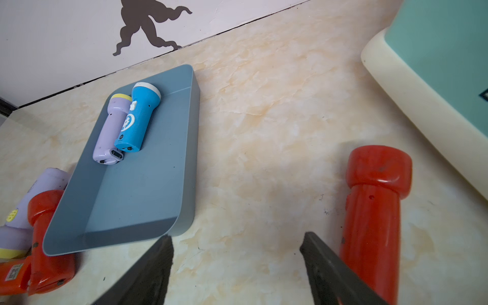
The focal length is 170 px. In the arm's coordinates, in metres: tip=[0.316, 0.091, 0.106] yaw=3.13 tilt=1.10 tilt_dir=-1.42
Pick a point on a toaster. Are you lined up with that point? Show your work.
Toaster: at (435, 52)
Where the gripper would land if it went straight down: (268, 260)
Offset right in the image ≈ 0.164 m
Offset up in the image ≈ 0.131 m
Image right, in the arm's axes = (cos(yaw), sin(yaw)) = (cos(3.13), sin(3.13)) = (-1.000, 0.012)
Image up, in the arm's axes = (-sin(yaw), cos(yaw)) = (-0.012, -1.000)
Move = offset right × image right + offset up × image up = 0.164 × (-1.000, 0.012) + 0.131 × (-0.012, -1.000) = (-0.166, -0.129) m
Target = tip + move = (0.316, 0.091) + (-0.166, -0.129) = (0.150, -0.038) m
Distance to move = √((-0.166)² + (-0.129)²) = 0.210 m
Lined up (within 0.02 m)? 0.210 ≥ 0.02, so no
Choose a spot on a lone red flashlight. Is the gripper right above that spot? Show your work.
Lone red flashlight: at (375, 206)
Where the gripper would land if it went straight down: (268, 260)
Offset right in the image ≈ 0.095 m
Offset up in the image ≈ 0.031 m
Image right, in the arm's axes = (cos(yaw), sin(yaw)) = (cos(3.13), sin(3.13)) = (-1.000, 0.012)
Image up, in the arm's axes = (-sin(yaw), cos(yaw)) = (-0.012, -1.000)
Move = offset right × image right + offset up × image up = 0.095 × (-1.000, 0.012) + 0.031 × (-0.012, -1.000) = (-0.095, -0.030) m
Target = tip + move = (0.316, 0.091) + (-0.095, -0.030) = (0.221, 0.061) m
Distance to move = √((-0.095)² + (-0.030)²) = 0.100 m
Lined up (within 0.02 m)? 0.100 ≥ 0.02, so no
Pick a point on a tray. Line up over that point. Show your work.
Tray: at (137, 195)
Where the gripper would land if it went straight down: (268, 260)
Offset right in the image ≈ -0.183 m
Offset up in the image ≈ 0.077 m
Image right, in the arm's axes = (cos(yaw), sin(yaw)) = (cos(3.13), sin(3.13)) = (-1.000, 0.012)
Image up, in the arm's axes = (-sin(yaw), cos(yaw)) = (-0.012, -1.000)
Move = offset right × image right + offset up × image up = -0.183 × (-1.000, 0.012) + 0.077 × (-0.012, -1.000) = (0.182, -0.079) m
Target = tip + move = (0.316, 0.091) + (0.182, -0.079) = (0.498, 0.012) m
Distance to move = √(0.182² + (-0.079)²) = 0.198 m
Lined up before moving (within 0.02 m)? 0.198 ≥ 0.02, so no
